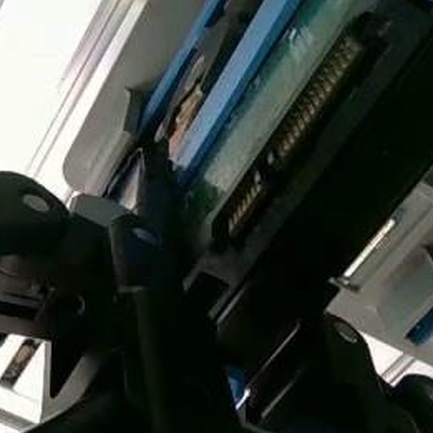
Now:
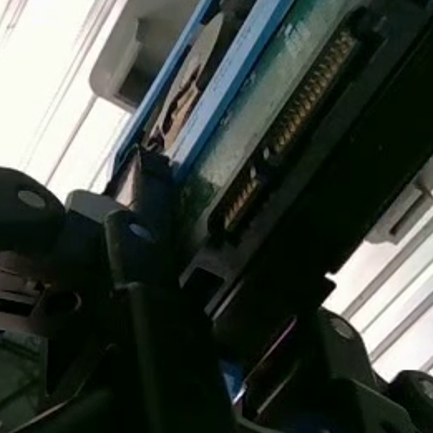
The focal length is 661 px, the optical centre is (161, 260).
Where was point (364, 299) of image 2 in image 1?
hidden
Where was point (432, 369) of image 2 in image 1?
out of view
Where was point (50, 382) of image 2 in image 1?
on the gripper
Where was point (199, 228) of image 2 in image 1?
moved
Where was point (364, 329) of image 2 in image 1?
out of view
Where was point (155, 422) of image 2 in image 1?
on the gripper
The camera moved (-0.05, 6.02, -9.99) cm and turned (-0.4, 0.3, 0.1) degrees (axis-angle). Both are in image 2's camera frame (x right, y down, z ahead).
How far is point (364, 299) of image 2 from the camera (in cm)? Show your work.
In image 1: hidden, so can't triangulate
Depth: about 44.7 cm
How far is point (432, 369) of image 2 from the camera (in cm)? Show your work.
In image 1: out of view, so can't triangulate
Depth: about 47.8 cm
